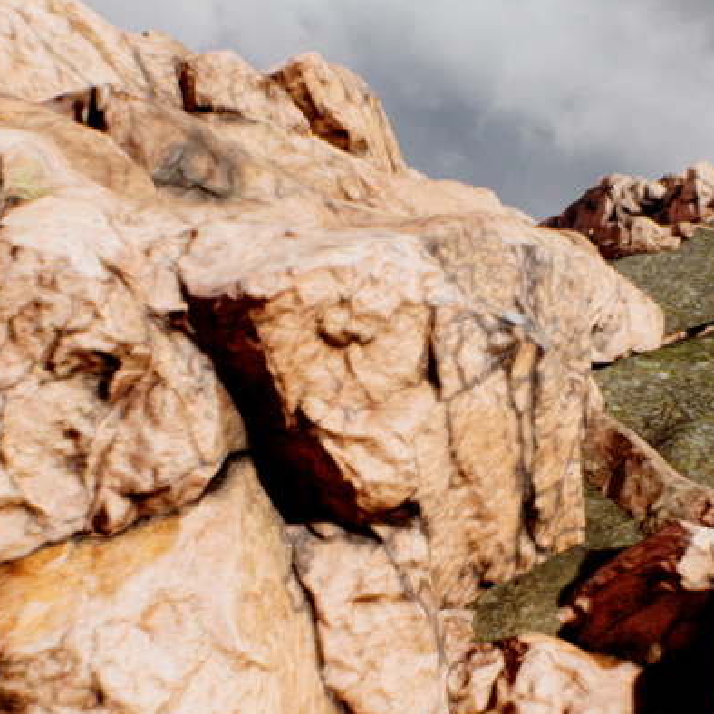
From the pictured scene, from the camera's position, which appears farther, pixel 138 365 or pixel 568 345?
pixel 568 345

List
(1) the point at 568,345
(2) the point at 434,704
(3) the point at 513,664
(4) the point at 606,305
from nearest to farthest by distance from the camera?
(2) the point at 434,704
(3) the point at 513,664
(1) the point at 568,345
(4) the point at 606,305

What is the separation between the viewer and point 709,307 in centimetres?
6125

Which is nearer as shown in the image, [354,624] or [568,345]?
[354,624]

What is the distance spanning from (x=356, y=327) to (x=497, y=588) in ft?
46.2

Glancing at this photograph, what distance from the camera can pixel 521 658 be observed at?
63.3ft

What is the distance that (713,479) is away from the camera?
29676mm

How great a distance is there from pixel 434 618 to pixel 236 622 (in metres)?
6.83

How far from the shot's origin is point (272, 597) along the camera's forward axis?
58.5 feet

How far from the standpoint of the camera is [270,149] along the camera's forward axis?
108ft

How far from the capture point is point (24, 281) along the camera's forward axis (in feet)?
60.6

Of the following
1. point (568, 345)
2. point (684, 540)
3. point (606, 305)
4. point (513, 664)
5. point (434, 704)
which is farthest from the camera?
point (606, 305)

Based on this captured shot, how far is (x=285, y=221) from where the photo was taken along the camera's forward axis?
2667cm

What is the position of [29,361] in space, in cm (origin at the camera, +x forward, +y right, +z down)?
(1772, -886, 28)

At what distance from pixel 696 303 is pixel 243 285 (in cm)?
6148

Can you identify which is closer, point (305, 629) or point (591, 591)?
point (305, 629)

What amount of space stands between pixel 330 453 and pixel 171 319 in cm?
662

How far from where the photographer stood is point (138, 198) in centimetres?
2589

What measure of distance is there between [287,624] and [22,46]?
102ft

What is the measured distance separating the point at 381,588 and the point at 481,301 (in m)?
11.3

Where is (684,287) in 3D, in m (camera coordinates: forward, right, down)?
(66.55, 39.55, -8.47)

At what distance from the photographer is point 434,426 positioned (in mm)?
19899

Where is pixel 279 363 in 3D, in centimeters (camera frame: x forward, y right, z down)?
(1854, -225, 29)
